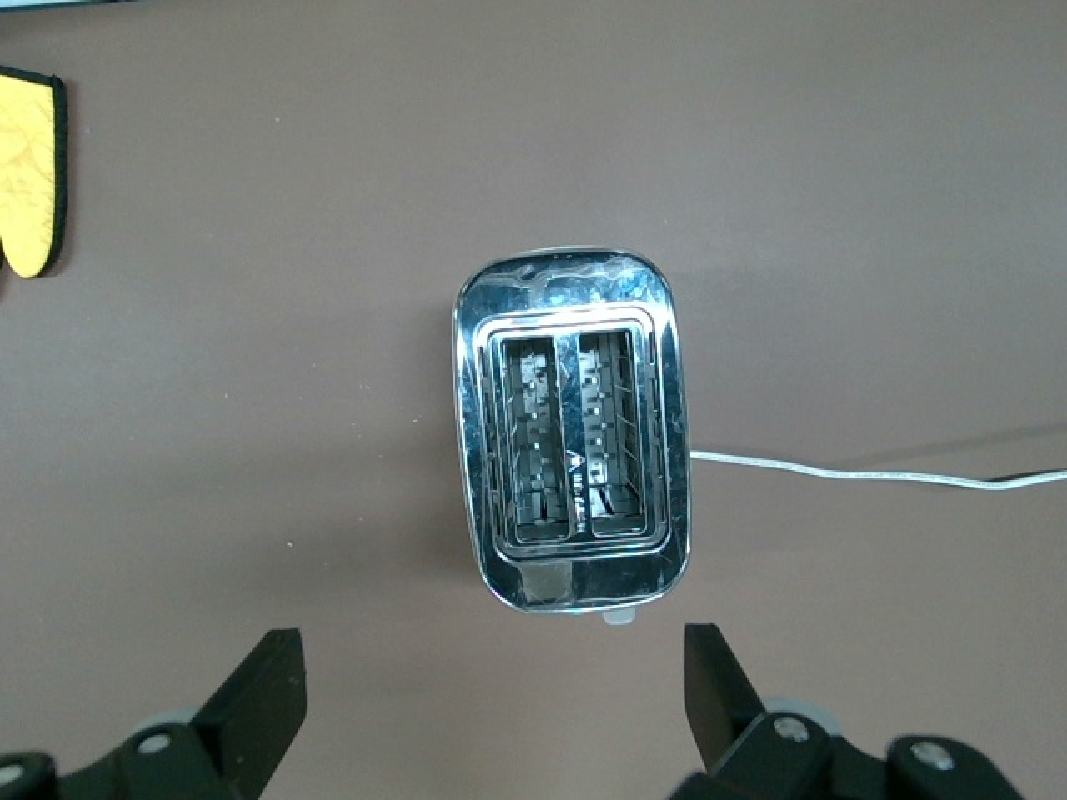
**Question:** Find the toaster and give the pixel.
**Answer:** (571, 435)

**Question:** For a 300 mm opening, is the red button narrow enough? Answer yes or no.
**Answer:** No red button in view, so I can't say.

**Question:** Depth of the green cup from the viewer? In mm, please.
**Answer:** I can't spot any green cup.

